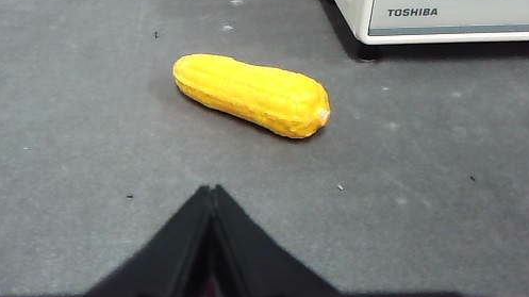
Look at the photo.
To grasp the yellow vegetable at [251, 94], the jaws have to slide right.
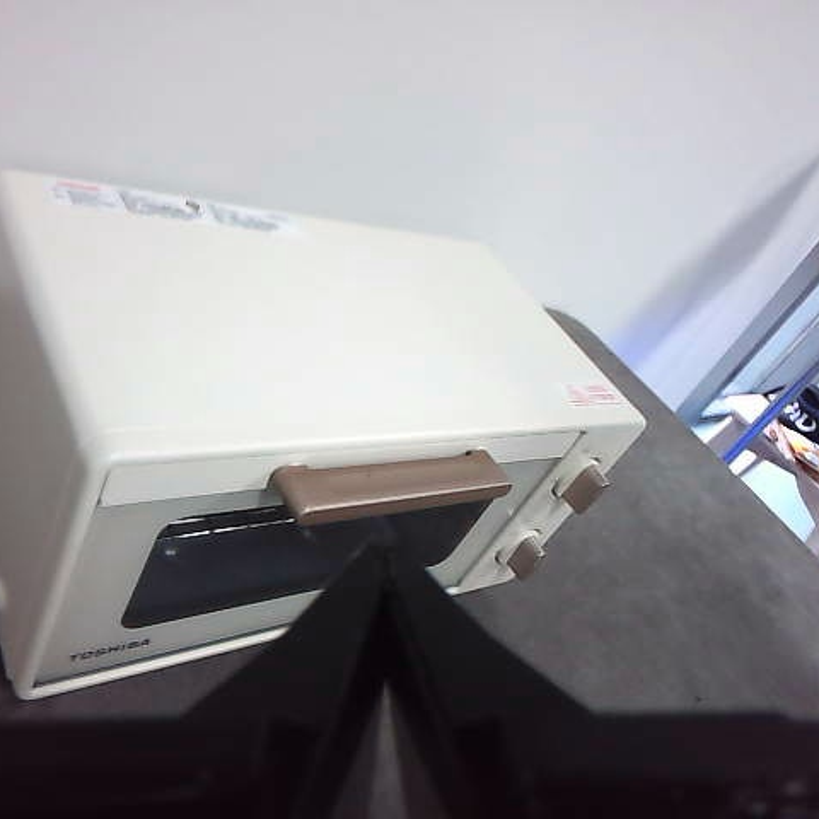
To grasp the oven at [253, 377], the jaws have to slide left.
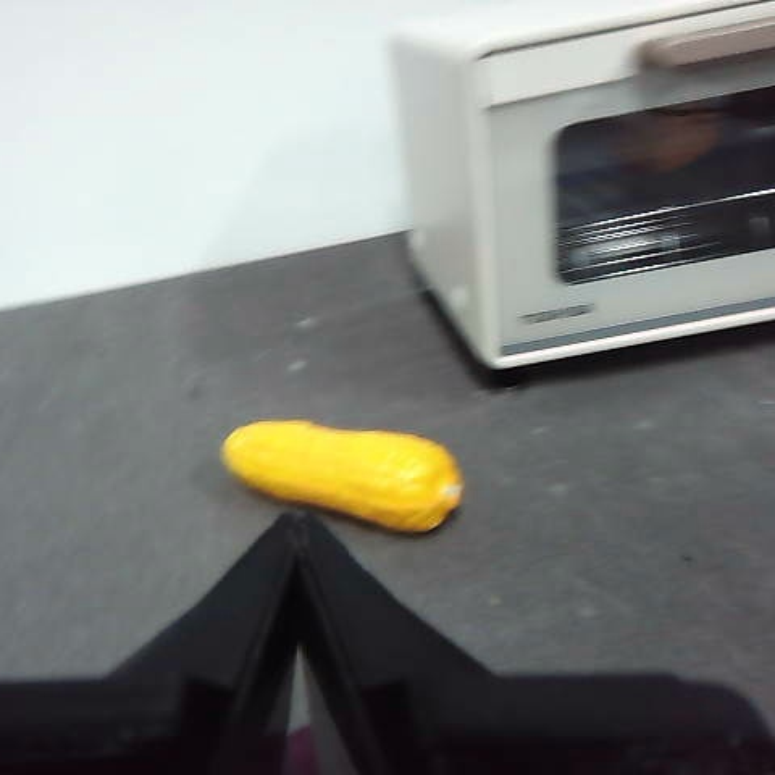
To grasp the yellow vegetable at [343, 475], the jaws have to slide right.
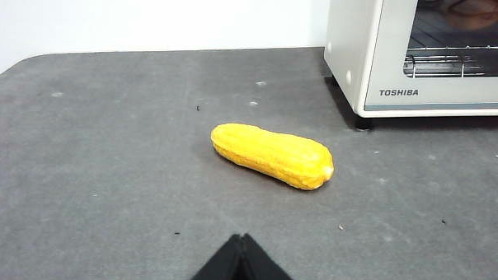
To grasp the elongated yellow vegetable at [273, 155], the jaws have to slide right.
